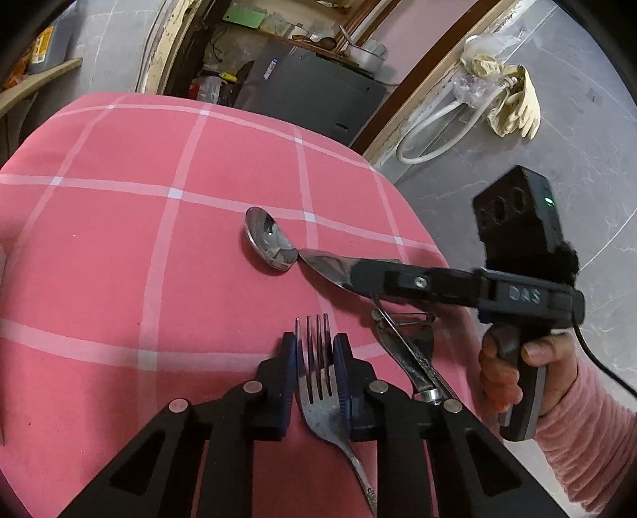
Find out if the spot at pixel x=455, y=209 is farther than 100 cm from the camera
no

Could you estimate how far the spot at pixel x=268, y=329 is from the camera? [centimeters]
12.4 cm

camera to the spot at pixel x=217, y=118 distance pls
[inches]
7.1 in

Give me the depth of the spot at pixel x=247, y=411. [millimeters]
69 mm

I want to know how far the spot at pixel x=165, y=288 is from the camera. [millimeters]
105 mm

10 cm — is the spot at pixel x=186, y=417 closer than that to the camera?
yes

